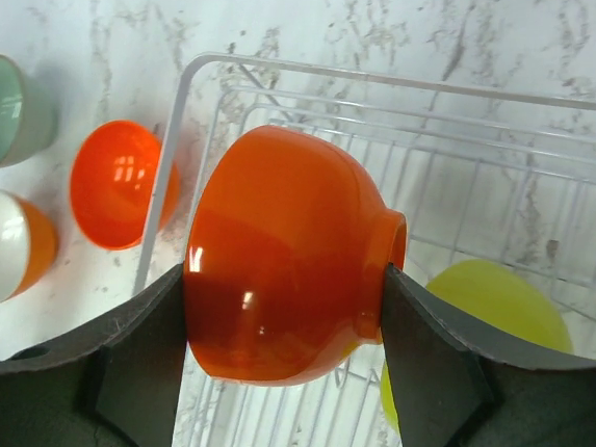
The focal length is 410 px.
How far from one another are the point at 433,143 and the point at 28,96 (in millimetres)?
386

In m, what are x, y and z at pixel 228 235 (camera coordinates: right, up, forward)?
(-0.021, -0.004, 0.123)

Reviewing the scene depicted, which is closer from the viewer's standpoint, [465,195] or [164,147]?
[164,147]

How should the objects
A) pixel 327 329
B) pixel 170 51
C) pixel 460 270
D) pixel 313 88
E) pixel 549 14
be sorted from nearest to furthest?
pixel 327 329, pixel 460 270, pixel 549 14, pixel 313 88, pixel 170 51

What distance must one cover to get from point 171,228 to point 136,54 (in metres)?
0.19

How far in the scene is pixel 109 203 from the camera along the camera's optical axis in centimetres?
37.8

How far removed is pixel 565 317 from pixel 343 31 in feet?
0.88

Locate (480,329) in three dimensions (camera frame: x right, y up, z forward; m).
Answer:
(0.039, -0.023, 0.088)

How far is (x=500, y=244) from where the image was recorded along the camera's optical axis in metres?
0.28

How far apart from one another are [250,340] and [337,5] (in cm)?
30.7

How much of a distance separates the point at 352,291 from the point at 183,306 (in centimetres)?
5.4

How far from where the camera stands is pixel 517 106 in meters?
0.28

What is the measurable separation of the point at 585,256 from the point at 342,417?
0.21 meters

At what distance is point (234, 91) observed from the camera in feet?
1.22

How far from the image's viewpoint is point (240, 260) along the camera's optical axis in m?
0.12

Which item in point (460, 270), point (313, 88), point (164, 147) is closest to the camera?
point (460, 270)

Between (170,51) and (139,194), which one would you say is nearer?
(139,194)

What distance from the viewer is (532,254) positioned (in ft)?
0.91

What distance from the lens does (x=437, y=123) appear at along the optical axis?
30.3cm

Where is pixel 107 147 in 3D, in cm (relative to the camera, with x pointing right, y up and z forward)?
(-17.5, 7.0, 36.8)

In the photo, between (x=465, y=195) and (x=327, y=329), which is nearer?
(x=327, y=329)

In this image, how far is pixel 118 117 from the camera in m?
0.42

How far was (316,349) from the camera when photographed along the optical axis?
5.07 inches
